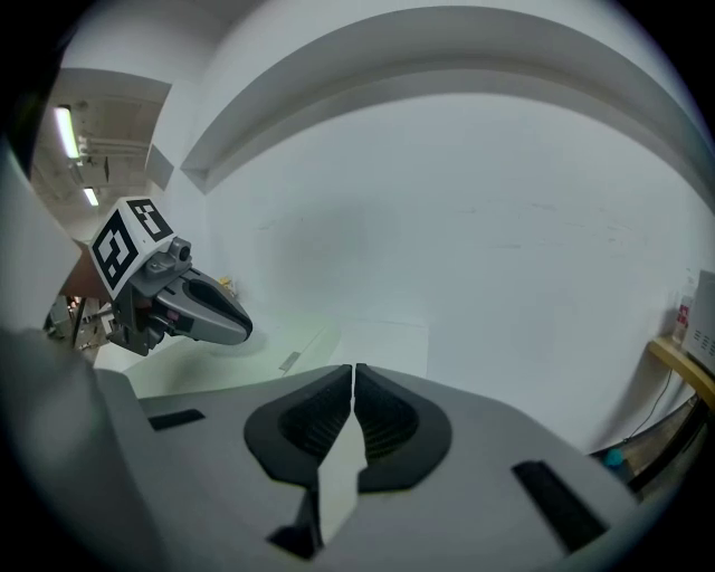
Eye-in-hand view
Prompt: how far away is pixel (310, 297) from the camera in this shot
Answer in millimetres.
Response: 507 millimetres or so.

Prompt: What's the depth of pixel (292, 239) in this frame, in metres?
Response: It's roughly 0.489 metres from the lens.

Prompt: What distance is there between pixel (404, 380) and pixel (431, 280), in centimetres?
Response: Around 31.4 centimetres.

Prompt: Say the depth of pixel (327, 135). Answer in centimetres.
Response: Estimated at 37.2 centimetres.

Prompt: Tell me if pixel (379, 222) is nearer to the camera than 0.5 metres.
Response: yes

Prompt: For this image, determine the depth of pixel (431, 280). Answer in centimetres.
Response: That's 35.9 centimetres.

